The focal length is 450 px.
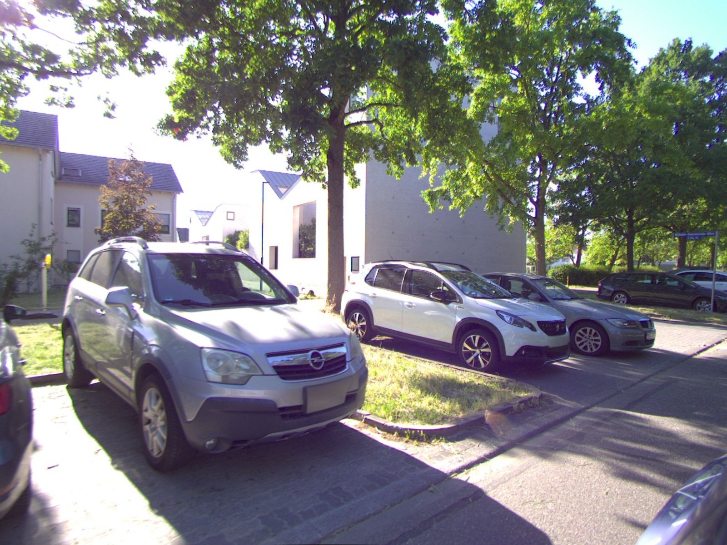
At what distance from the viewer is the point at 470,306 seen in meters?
6.89

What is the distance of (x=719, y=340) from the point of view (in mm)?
10558

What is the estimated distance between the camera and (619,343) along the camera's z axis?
8.19 m

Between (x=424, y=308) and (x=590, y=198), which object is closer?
(x=424, y=308)

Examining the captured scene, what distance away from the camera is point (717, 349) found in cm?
947

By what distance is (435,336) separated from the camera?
7.33 metres

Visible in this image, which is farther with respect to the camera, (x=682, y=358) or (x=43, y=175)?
(x=43, y=175)

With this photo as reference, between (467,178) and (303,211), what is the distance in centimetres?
2525

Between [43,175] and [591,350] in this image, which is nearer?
[591,350]

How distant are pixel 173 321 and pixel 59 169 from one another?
32.3 metres

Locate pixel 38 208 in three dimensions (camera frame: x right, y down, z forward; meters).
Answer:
(-15.80, -3.02, 20.79)

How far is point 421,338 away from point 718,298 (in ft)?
49.7

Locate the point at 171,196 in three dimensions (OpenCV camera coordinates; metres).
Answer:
(-14.67, -5.56, 33.26)

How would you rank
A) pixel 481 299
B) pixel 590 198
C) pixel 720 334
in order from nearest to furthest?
pixel 481 299, pixel 720 334, pixel 590 198

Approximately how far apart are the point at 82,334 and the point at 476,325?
5190 mm

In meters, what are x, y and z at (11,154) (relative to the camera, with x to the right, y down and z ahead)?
(-16.77, -5.40, 20.19)

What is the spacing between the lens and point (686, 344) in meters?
9.83

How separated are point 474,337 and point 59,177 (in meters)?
32.3

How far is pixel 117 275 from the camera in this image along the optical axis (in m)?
4.46

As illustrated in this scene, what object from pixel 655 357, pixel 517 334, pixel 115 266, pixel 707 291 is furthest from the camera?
pixel 707 291

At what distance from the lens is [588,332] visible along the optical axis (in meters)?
8.54

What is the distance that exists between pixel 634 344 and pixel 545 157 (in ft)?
44.1

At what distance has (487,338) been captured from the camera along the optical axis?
6825 mm
